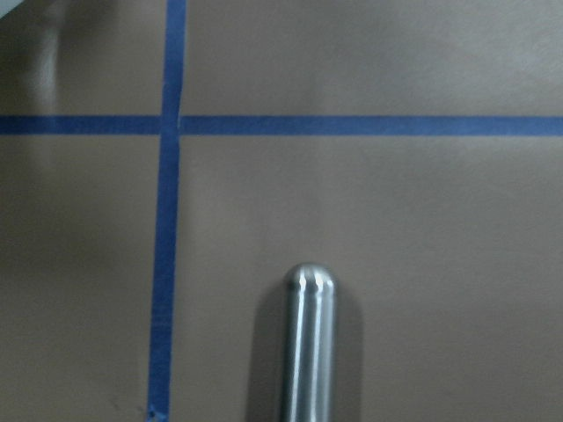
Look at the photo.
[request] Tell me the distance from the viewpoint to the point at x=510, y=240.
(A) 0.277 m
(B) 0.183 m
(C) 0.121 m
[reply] B
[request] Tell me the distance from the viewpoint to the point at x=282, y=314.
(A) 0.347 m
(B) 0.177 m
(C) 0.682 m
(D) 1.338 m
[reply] B
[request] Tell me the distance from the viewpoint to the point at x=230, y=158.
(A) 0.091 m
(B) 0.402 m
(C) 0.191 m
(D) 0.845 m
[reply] C
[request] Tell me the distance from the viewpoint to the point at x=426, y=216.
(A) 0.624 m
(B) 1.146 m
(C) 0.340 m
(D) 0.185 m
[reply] D
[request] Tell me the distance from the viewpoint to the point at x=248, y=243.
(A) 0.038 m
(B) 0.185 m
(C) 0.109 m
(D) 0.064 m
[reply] B
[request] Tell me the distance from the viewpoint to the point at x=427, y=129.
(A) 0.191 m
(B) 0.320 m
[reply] A
